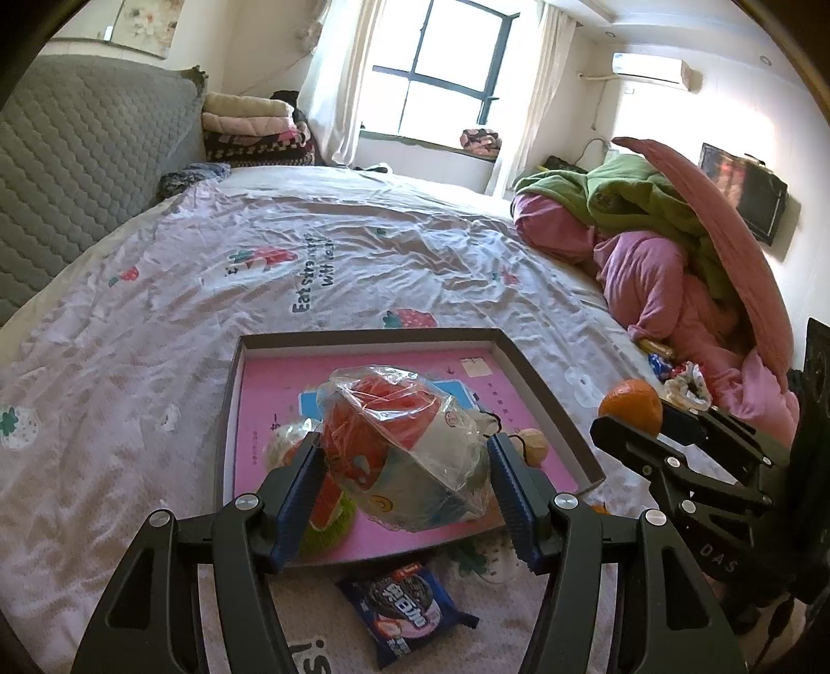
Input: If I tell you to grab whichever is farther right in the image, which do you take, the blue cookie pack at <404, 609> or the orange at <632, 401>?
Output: The orange.
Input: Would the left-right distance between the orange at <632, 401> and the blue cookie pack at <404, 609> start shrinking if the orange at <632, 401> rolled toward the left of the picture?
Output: Yes.
